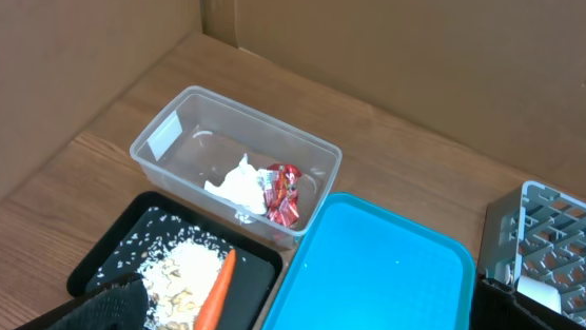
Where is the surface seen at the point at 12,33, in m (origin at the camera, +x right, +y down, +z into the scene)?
(-0.389, -0.183, 0.494)

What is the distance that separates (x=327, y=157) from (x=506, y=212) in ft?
1.152

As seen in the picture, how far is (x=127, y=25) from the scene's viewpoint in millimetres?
681

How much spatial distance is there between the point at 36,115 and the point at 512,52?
81.6 cm

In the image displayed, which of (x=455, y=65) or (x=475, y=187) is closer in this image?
(x=455, y=65)

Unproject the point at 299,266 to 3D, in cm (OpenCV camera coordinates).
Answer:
(1.2, 17.1, 57.8)

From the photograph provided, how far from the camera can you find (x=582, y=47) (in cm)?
52.8

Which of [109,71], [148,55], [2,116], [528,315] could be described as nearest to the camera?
[528,315]

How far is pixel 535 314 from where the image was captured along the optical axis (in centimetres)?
6.8

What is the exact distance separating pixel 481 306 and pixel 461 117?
2.387ft

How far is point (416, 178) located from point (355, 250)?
0.717 ft

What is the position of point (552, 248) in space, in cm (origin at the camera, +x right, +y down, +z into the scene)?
(49.4, 15.8, 61.9)

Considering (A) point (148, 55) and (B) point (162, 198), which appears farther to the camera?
(A) point (148, 55)

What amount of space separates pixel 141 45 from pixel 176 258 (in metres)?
0.460

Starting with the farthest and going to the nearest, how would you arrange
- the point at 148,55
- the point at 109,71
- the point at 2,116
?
the point at 148,55 > the point at 109,71 > the point at 2,116

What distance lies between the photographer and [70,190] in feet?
2.011

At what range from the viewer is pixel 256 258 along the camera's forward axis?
0.577 metres

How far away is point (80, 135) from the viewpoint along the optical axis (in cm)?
67.7

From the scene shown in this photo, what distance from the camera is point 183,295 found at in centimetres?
52.9

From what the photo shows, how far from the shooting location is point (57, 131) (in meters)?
0.632

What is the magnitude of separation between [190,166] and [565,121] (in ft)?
2.376

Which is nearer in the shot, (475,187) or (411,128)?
(475,187)

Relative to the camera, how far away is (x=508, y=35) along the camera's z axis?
567 millimetres
